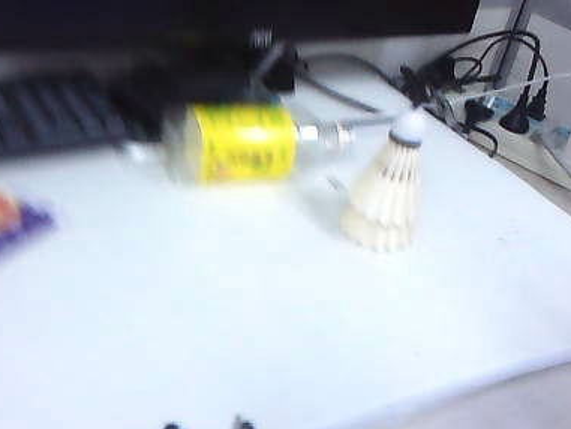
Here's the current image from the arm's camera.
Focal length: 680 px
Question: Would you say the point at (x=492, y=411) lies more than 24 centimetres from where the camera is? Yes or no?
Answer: Yes

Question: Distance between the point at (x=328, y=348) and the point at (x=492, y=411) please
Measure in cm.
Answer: 14.8

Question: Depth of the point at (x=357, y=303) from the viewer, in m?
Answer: 0.494

